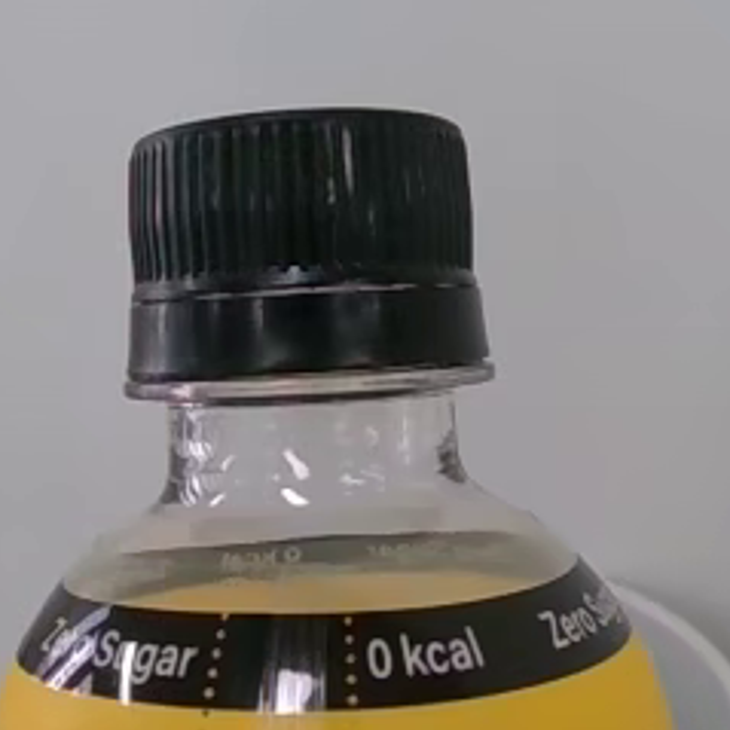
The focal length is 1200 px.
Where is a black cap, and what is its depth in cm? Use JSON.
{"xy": [288, 242], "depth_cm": 9.9}
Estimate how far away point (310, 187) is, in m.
0.10
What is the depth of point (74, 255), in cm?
47.3
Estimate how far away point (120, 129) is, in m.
0.44
